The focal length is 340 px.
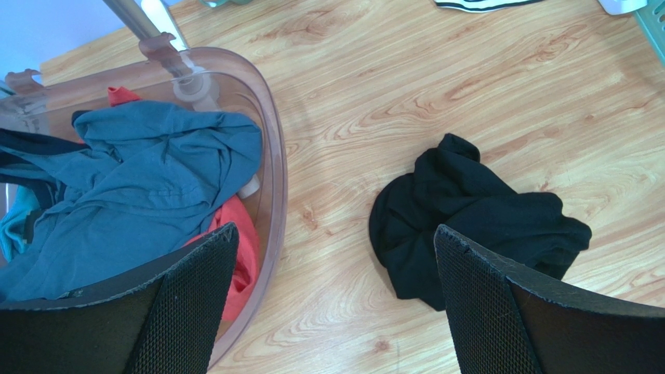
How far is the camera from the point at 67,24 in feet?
1.682

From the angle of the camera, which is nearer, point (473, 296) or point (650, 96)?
point (473, 296)

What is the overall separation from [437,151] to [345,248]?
0.156m

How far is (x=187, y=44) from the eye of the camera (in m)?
0.514

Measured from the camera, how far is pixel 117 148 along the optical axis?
415 millimetres

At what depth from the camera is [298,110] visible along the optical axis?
465 mm

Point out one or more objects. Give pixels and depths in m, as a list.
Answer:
- blue-grey garment [140, 179]: 0.392 m

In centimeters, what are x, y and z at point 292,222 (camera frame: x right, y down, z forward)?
(-5.7, 4.0, 42.7)

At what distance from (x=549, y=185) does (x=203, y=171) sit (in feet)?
1.352

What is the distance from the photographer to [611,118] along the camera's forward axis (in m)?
0.408

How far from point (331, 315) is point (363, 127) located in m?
0.240

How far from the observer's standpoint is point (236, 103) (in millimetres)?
391

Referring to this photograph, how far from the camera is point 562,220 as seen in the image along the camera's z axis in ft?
1.065

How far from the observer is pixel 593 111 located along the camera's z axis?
41.3cm

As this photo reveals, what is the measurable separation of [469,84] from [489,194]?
172 millimetres

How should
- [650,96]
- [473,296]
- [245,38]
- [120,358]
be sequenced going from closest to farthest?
[120,358] < [473,296] < [650,96] < [245,38]

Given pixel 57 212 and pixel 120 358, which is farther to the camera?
pixel 57 212

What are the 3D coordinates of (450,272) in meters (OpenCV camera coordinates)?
(0.043, 0.031, 0.126)
